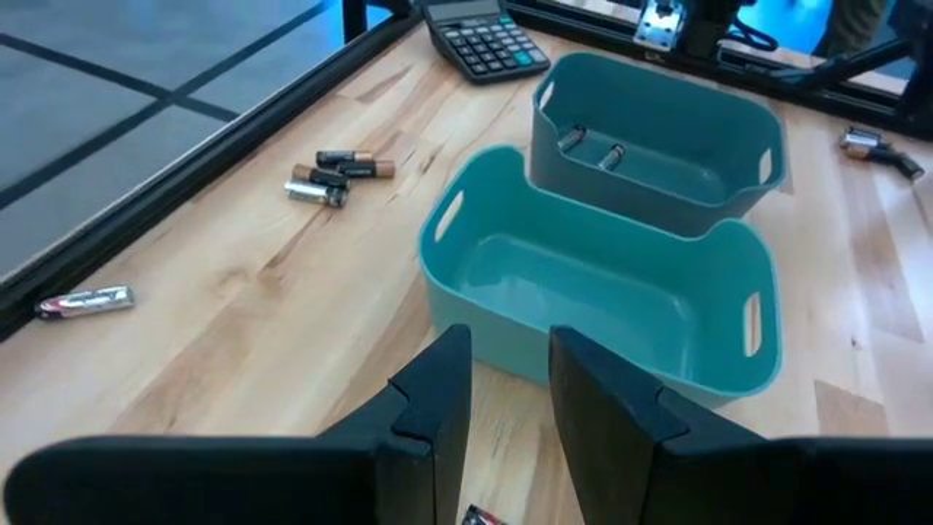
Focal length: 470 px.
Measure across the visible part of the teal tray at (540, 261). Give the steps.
True size ≈ 20.3 cm
Edge pixels: (421, 231), (780, 347)
Size in pixels = sqrt((780 - 421)^2 + (347 - 231)^2) = 377 px
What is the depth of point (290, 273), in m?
0.341
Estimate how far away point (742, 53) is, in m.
0.644
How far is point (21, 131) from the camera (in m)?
1.583
